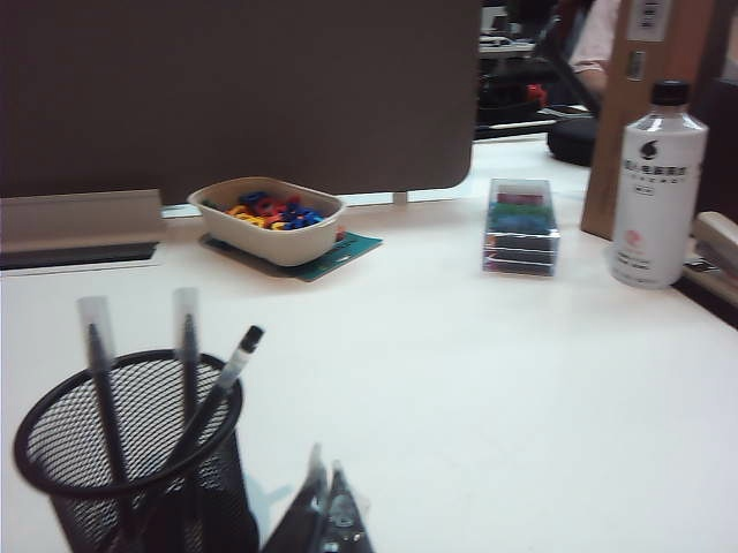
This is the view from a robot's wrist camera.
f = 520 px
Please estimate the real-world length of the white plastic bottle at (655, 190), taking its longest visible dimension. around 19.0 centimeters
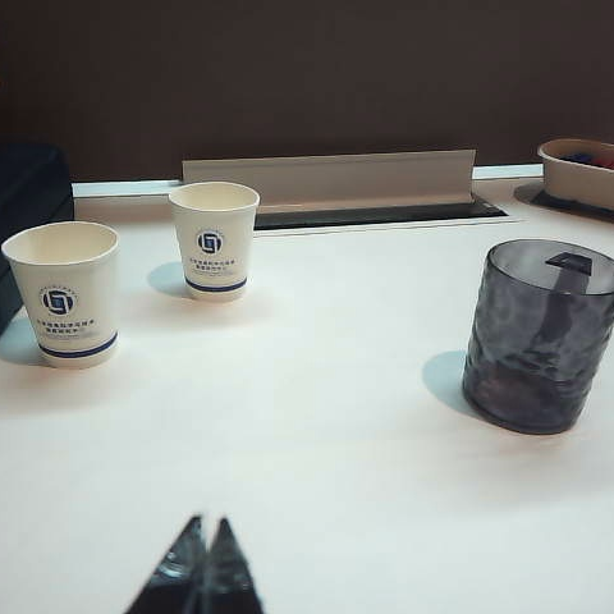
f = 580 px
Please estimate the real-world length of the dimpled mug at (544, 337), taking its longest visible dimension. around 12.4 centimeters
